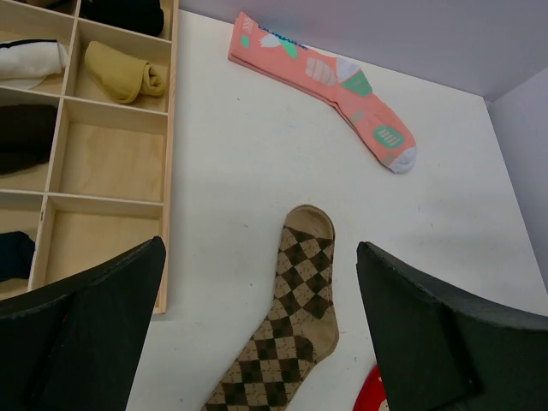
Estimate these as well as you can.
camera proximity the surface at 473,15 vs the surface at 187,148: the surface at 187,148
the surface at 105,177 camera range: 38.4 centimeters
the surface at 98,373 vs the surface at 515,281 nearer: the surface at 98,373
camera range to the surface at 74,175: 37.1 centimeters
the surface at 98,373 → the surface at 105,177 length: 33.3 centimeters
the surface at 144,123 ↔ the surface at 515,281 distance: 68.1 centimeters
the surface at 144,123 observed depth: 40.4 centimeters
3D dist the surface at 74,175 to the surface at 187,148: 13.5 centimeters
